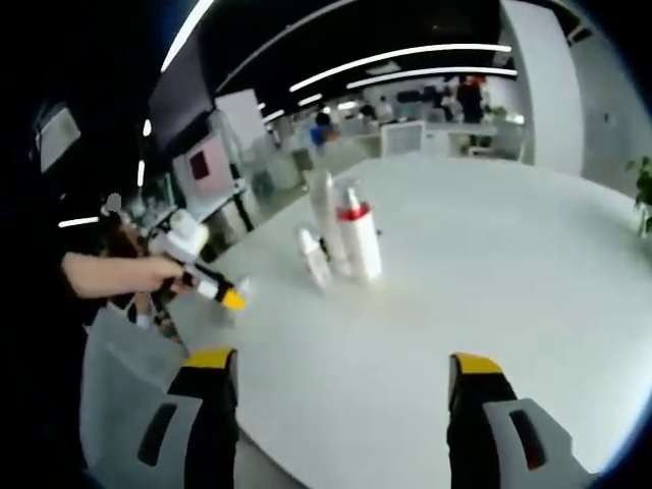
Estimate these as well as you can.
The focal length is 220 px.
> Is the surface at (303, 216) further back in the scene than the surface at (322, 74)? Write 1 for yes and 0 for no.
0
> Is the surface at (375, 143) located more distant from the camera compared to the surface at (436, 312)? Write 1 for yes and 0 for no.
1
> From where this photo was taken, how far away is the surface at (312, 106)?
13.6 ft
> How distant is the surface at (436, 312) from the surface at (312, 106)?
17.4 ft
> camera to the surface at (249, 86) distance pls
10.9 ft
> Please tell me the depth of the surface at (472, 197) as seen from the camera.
1.6 ft
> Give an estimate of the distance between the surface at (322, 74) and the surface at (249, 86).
5.5 ft
